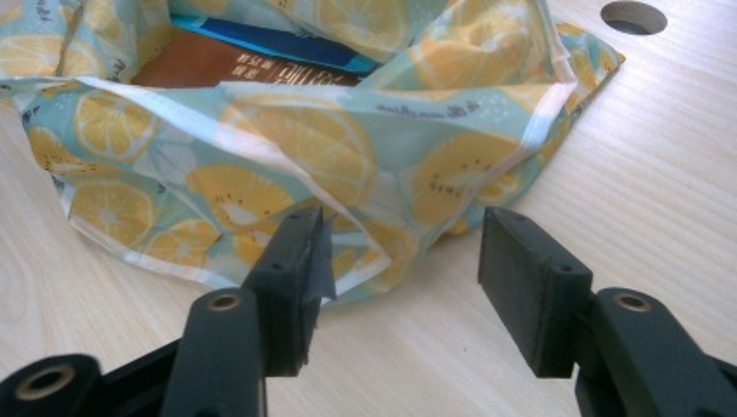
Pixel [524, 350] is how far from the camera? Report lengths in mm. 80 millimetres
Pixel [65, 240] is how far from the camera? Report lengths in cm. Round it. 23 centimetres
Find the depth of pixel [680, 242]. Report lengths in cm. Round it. 20 centimetres
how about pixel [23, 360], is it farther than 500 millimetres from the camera no
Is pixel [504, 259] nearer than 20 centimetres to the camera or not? yes
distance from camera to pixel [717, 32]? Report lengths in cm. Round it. 28 centimetres
